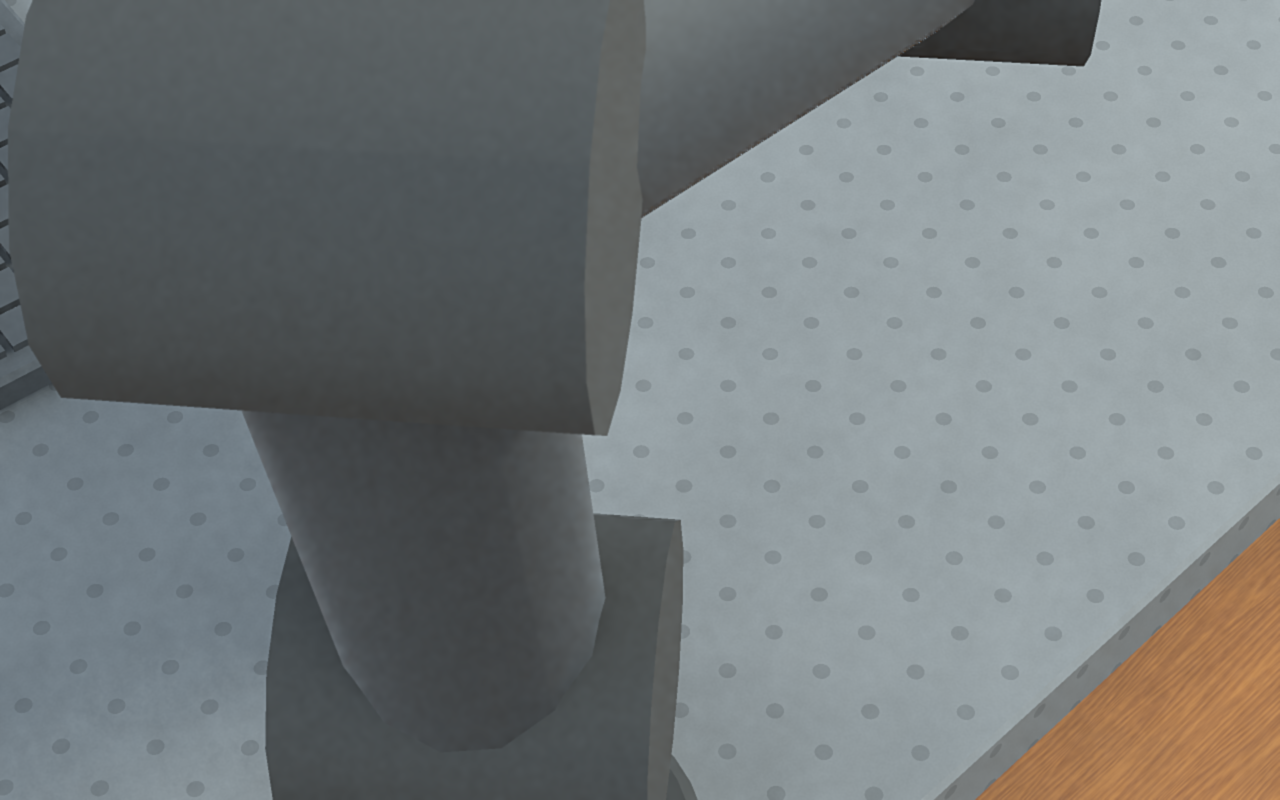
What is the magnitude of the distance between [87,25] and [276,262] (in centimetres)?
4.7

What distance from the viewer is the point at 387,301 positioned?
355mm

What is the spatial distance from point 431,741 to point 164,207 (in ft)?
0.687

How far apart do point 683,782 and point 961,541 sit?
145mm

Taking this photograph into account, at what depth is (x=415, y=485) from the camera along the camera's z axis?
1.380 feet

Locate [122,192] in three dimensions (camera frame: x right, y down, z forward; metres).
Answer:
(-0.079, -0.032, 0.354)

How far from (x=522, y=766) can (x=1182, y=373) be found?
345 millimetres

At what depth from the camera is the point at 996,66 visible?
0.892 m

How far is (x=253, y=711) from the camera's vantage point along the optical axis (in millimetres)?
712

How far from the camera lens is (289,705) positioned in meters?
0.537

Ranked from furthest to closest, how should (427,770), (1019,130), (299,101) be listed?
(1019,130) > (427,770) > (299,101)

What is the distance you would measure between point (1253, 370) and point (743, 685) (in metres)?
0.217

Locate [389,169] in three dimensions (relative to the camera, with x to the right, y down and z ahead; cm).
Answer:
(-3.8, -3.5, 34.9)

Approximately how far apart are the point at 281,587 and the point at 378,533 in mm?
111

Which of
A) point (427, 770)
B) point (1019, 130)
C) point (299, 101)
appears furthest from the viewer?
point (1019, 130)

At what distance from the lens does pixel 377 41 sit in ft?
1.156

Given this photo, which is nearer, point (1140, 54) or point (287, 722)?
point (287, 722)

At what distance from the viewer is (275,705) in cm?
53.7

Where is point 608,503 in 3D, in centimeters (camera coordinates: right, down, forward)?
(-1.0, 3.4, 76.0)

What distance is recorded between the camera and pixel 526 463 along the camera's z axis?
1.430ft

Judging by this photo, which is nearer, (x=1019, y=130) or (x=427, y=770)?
(x=427, y=770)

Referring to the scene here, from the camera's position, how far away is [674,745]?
27.54 inches

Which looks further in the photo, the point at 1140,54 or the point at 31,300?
the point at 1140,54
